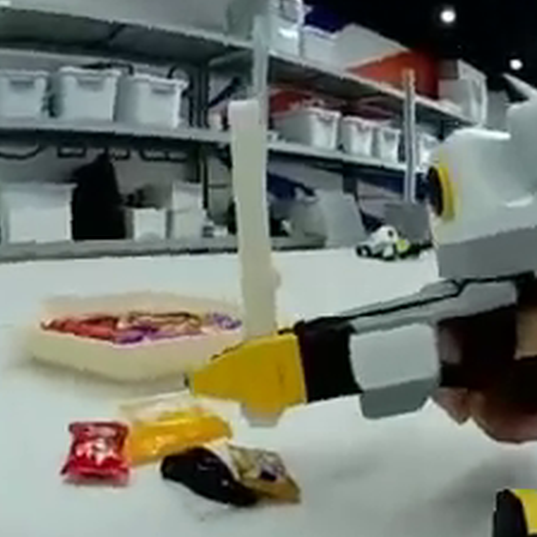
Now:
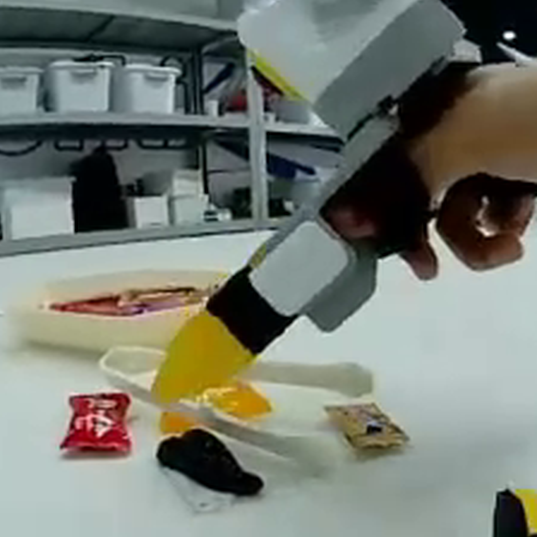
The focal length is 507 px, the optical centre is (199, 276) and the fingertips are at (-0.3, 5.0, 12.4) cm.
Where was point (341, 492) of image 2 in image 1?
[341, 512]
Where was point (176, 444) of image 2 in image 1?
[176, 459]
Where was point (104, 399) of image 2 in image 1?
[104, 427]
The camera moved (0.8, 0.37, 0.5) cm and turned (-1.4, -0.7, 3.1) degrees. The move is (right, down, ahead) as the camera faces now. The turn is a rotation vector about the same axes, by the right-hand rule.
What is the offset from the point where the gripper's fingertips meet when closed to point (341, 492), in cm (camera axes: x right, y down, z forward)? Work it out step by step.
Match in image 1: (341, 512)
Lens distortion: too large to triangulate
Depth by eye ≈ 17.3 cm
Right of the camera ≈ 5.4 cm
Down from the camera ≈ 8.1 cm
From the fingertips = (right, down, depth) − fingertips = (5.4, 8.1, 17.3) − (-0.3, 5.0, 12.4) = (5.7, 3.1, 4.9) cm
If I closed now, would that point be between the fingertips? no
